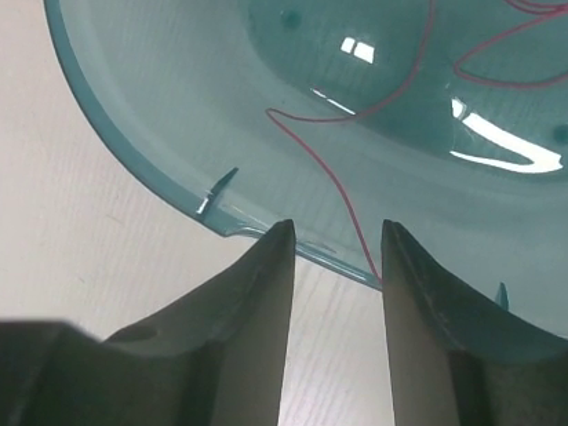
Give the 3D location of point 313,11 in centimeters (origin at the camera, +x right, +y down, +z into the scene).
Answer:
(1.3, -8.9, 23.2)

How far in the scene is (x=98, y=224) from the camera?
292mm

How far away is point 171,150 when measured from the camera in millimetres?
180

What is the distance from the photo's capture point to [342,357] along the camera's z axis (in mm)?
282

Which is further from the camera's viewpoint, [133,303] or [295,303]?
[133,303]

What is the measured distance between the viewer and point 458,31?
0.22 metres

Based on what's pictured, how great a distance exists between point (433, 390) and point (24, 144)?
278mm

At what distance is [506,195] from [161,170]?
0.500 ft

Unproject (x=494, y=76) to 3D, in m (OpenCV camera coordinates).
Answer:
(0.091, -0.059, 0.222)

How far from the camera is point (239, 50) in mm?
246

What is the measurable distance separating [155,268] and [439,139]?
0.526 feet

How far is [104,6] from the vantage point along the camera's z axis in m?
0.17

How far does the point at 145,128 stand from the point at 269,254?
0.266ft

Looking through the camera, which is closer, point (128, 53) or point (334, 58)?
point (334, 58)

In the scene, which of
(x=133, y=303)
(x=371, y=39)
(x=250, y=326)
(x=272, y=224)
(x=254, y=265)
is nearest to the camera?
(x=250, y=326)

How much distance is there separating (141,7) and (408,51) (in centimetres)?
12.5

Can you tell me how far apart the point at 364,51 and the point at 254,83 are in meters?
0.05

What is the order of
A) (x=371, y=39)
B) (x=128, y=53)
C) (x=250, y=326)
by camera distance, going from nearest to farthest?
(x=250, y=326) → (x=371, y=39) → (x=128, y=53)

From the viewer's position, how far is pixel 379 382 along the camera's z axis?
0.924ft

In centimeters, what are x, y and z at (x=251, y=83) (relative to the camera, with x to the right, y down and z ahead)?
(-1.5, -6.0, 25.0)

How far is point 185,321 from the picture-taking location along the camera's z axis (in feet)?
0.28

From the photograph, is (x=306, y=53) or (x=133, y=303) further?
(x=133, y=303)

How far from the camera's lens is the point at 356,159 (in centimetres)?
24.9
